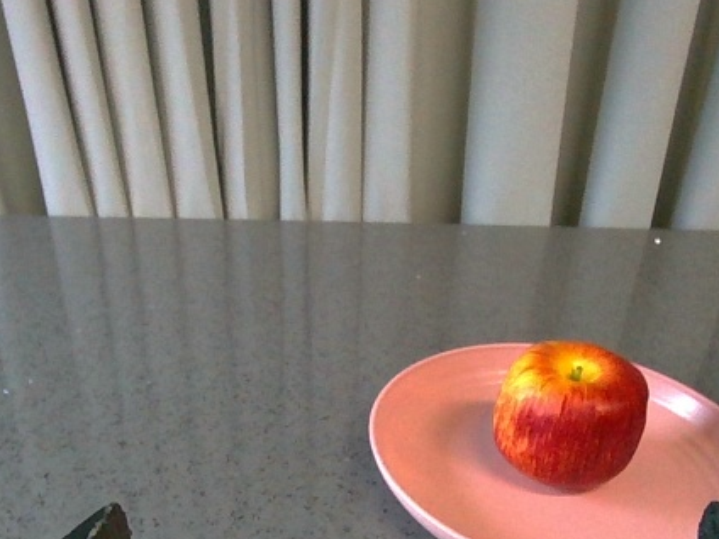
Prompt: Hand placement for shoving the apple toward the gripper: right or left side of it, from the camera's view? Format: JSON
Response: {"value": "right"}

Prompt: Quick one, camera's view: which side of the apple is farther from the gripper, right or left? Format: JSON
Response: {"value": "right"}

